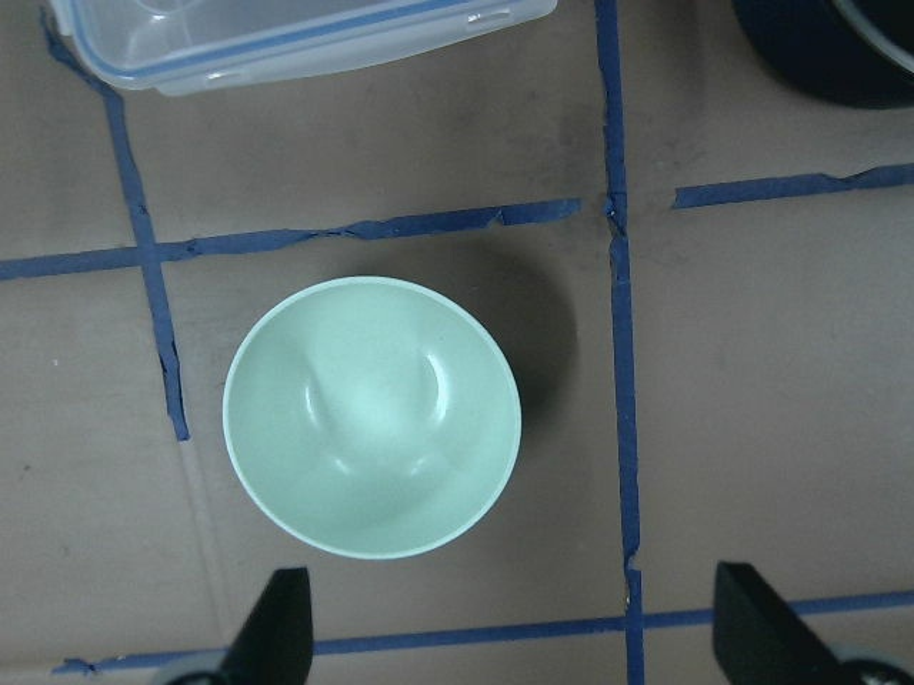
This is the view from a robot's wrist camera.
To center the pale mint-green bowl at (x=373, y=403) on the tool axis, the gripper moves 0.059 m left and 0.008 m up.
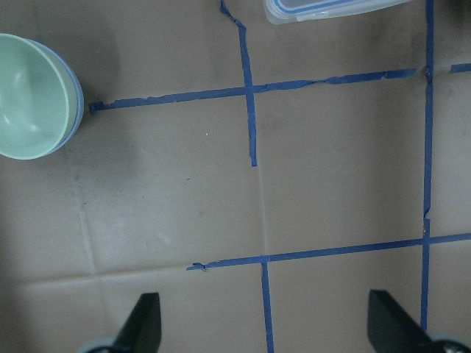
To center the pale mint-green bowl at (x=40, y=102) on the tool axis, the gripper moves 0.262 m left and 0.126 m up.
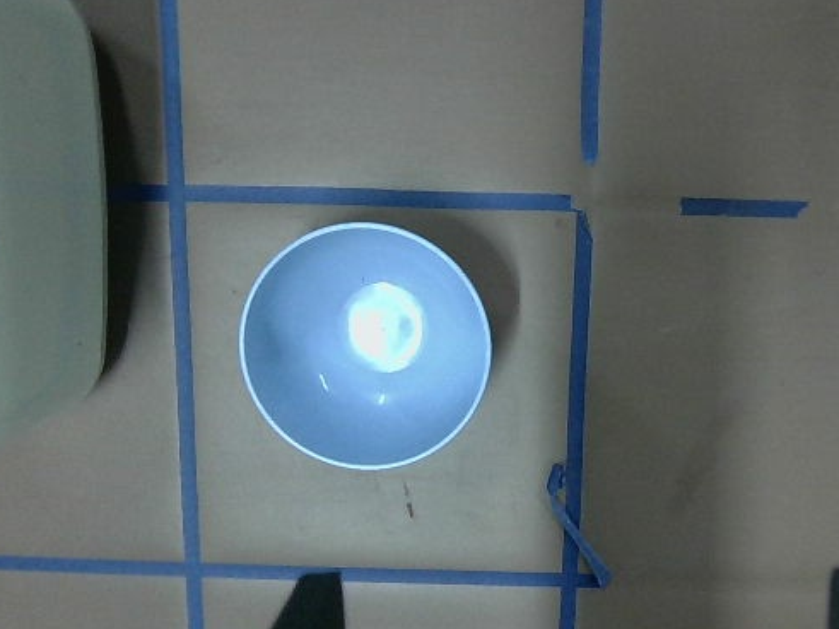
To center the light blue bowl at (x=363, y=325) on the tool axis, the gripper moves 0.113 m left and 0.004 m up.
